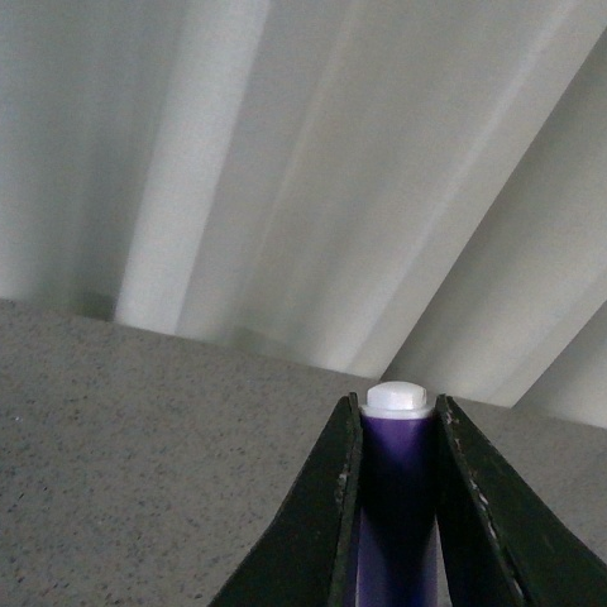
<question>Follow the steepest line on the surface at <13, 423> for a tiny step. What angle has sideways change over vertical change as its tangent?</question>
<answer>90 degrees.</answer>
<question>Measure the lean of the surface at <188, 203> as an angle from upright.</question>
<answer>5 degrees.</answer>
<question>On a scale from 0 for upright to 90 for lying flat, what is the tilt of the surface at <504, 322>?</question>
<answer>6 degrees.</answer>
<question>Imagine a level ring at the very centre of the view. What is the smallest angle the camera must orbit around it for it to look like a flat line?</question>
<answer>31 degrees.</answer>
